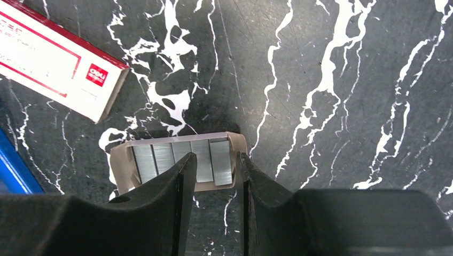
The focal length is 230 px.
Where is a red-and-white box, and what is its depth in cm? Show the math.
Location: (51, 61)
Opposite edges: (34, 90), (68, 32)
Size in pixels = sqrt((68 - 34)**2 + (90 - 32)**2) = 67 px
Physical size ~ 3.8 cm
Depth = focal length * physical size / size in pixels = 230 * 3.8 / 67 = 13.0 cm
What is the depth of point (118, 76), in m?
0.13
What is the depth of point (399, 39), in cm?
14.3
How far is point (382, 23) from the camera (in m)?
0.14
